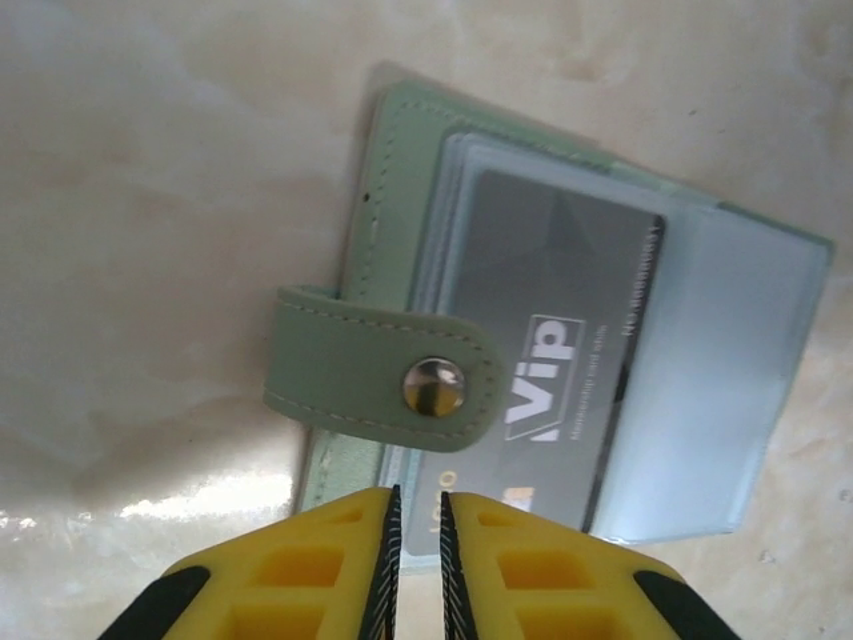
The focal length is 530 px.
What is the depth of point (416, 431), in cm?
8.5
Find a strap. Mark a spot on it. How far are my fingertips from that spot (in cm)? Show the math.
Where the fingertips would meet: at (422, 515), depth ≈ 9.4 cm
Strap: at (344, 356), depth ≈ 8.6 cm
Ahead = object depth - fingertip depth = 8.6 - 9.4 = -0.8 cm
Right of the fingertips ≈ -1.3 cm
Down from the fingertips ≈ -2.9 cm
Total distance = √(ahead² + right² + down²) = √((-0.8)² + (-1.3)² + (-2.9)²) = 3.3 cm
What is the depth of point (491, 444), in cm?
12.5
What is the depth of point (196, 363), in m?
0.099
